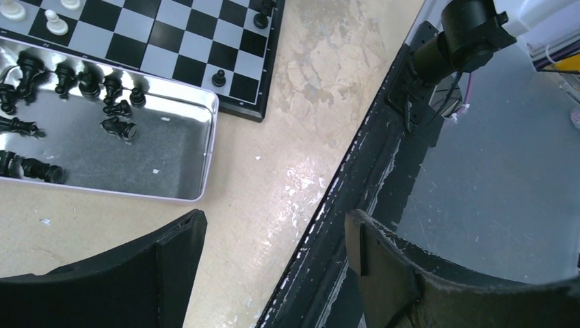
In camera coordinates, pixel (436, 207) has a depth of 0.439 meters.
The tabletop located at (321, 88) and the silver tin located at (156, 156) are 0.232 meters apart.
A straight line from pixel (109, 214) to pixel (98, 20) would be 0.198 meters long.
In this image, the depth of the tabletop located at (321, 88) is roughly 0.411 meters.
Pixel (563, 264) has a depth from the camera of 0.529 meters.
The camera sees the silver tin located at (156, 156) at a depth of 0.308 meters.
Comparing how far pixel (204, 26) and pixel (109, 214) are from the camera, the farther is pixel (204, 26).
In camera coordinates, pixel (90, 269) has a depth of 0.072 meters.
